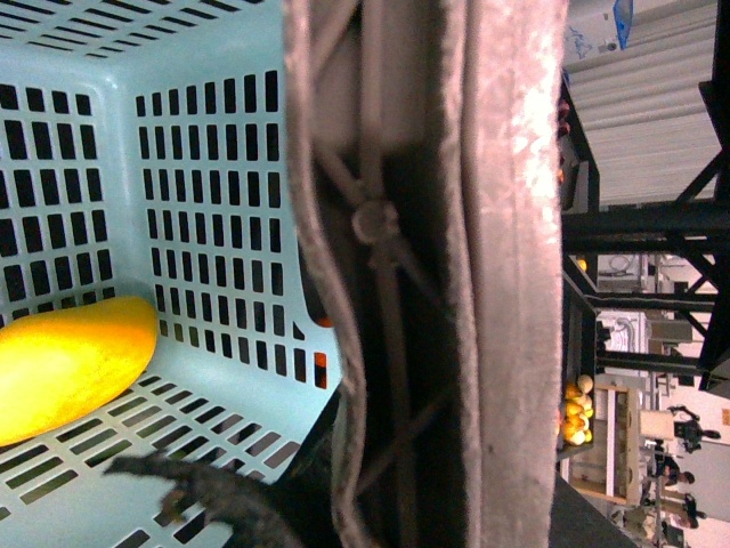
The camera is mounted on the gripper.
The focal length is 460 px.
What's the distance between the yellow-orange mango located at (69, 365) and pixel (84, 202)?
Options: 25 millimetres | 51 millimetres | 103 millimetres
103 millimetres
What depth does the camera see the yellow-orange mango located at (69, 365) at?
Options: 559 millimetres | 379 millimetres | 257 millimetres | 174 millimetres
257 millimetres
Pixel (216, 231) is how far from the camera?
Options: 398 millimetres | 281 millimetres
281 millimetres
Compare the depth of pixel (84, 202) and pixel (549, 155); which is closer to the camera?
Options: pixel (84, 202) | pixel (549, 155)
pixel (549, 155)
Along the viewing direction, how far away is pixel (111, 314)?
Options: 558 millimetres | 299 millimetres
299 millimetres
What distance is pixel (94, 394) from the camera at?
Options: 272 millimetres | 171 millimetres
272 millimetres
distance camera pixel (113, 97)
Options: 453 millimetres | 740 millimetres | 170 millimetres | 278 millimetres
278 millimetres
